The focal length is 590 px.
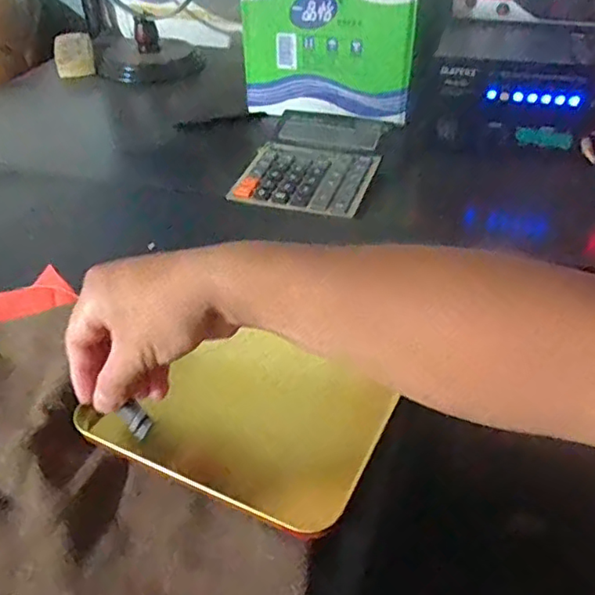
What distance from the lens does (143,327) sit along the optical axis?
0.345 m

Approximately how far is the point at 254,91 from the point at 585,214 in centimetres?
49.4

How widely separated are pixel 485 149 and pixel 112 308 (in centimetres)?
57.7

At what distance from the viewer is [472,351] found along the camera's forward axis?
29.9 cm

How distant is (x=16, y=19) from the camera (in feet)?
3.585

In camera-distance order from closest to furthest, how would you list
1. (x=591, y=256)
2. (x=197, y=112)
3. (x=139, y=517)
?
1. (x=139, y=517)
2. (x=591, y=256)
3. (x=197, y=112)

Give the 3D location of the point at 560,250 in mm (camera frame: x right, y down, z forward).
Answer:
(353, -64, 794)

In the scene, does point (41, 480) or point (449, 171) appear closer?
point (41, 480)

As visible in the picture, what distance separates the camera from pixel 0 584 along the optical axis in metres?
0.324

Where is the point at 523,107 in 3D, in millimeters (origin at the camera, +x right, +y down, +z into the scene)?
(274, -230, 716)

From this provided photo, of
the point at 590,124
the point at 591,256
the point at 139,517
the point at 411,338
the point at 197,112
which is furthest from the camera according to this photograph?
the point at 197,112

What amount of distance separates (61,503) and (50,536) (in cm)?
1.9

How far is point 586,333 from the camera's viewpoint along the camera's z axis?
27.5 centimetres

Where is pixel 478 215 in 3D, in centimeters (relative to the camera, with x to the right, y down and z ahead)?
(24.8, -11.2, 80.7)

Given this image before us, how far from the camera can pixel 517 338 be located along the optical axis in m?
0.287

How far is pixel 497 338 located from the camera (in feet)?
0.956

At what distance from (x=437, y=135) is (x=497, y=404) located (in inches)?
21.15

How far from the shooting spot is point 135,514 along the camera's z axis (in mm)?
365

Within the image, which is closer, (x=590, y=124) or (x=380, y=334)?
(x=380, y=334)

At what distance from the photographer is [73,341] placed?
379 millimetres

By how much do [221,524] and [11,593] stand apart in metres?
0.118

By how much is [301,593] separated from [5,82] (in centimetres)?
109.9

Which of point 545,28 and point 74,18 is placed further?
point 74,18
